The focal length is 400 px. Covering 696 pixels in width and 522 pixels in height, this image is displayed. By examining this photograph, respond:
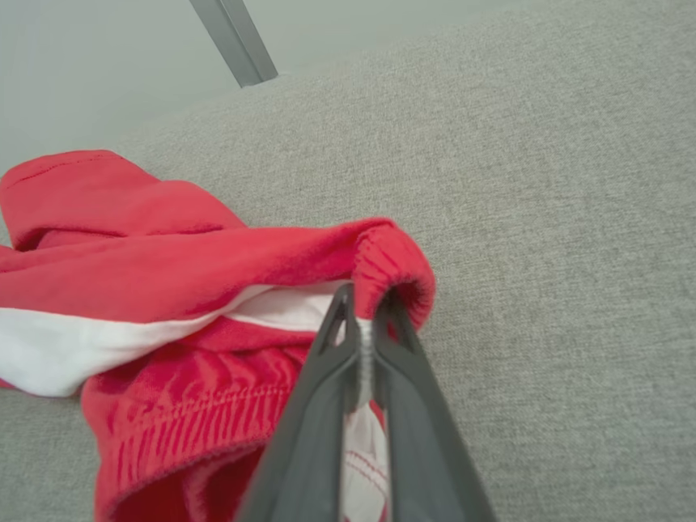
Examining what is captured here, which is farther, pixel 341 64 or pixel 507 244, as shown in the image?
pixel 341 64

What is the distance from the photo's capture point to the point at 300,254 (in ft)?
0.36

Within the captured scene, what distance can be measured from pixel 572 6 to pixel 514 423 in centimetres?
27.4

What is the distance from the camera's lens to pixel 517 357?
5.40 inches

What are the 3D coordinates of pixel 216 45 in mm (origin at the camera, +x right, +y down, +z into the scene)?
(-205, -336, 621)

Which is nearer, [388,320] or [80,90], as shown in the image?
[388,320]

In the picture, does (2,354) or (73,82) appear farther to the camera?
(73,82)

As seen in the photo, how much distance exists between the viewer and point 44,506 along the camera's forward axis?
16.4 centimetres

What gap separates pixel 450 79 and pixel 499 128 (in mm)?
62

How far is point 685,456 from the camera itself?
0.357 ft

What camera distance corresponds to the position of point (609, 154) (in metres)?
0.17

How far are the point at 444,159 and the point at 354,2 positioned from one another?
1.574 ft

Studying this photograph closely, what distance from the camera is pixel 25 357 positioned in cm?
16.2

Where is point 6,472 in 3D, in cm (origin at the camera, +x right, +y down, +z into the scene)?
(-15.8, 9.8, 17.9)

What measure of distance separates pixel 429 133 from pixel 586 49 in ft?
0.34

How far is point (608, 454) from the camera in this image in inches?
4.53

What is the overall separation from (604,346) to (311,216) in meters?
0.14

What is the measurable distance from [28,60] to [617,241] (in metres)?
0.87

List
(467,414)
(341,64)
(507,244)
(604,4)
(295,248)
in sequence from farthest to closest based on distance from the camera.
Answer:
(341,64) > (604,4) > (507,244) > (467,414) > (295,248)

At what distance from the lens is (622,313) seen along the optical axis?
0.440 feet

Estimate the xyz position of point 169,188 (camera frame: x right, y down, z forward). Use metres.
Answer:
(-0.097, -0.039, 0.219)

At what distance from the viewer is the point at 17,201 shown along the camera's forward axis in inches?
9.07

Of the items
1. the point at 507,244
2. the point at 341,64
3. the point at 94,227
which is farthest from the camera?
the point at 341,64
